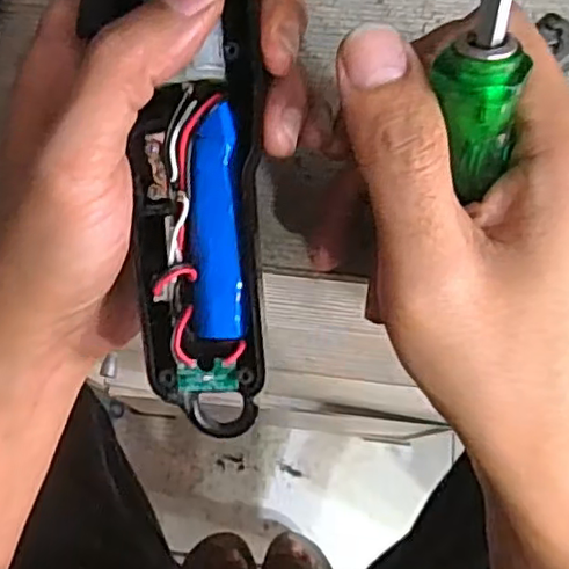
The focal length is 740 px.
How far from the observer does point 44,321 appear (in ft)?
0.72

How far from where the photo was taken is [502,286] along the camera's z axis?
0.20m

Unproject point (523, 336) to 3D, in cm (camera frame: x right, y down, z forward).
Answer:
(6.1, 1.3, 20.5)

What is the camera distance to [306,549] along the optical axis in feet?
3.45

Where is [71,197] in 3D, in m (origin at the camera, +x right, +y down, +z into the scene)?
(-0.057, -0.023, 0.191)

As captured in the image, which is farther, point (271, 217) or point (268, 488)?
point (268, 488)

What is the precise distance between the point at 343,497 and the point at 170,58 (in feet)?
3.23

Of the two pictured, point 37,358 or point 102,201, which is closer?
point 102,201

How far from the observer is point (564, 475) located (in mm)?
228

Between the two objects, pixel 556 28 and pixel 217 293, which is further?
pixel 556 28

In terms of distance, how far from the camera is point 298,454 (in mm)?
1141

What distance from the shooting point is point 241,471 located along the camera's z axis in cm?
113.9

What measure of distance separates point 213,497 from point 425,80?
101.5 centimetres

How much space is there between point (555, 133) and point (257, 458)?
1.00 meters

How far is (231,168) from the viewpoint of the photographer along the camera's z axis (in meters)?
0.21

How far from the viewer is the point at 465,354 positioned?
8.06 inches

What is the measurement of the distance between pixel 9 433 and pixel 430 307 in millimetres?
153

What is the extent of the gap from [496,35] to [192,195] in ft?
0.30

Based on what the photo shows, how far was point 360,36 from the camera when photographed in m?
0.19

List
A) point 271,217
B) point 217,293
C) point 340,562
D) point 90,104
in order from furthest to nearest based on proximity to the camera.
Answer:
point 340,562 > point 271,217 > point 217,293 > point 90,104

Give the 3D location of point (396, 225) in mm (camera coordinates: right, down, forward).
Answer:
(28, -16, 196)

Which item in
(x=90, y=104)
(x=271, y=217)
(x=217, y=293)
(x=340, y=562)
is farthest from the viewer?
(x=340, y=562)

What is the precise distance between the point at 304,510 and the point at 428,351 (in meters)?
0.95
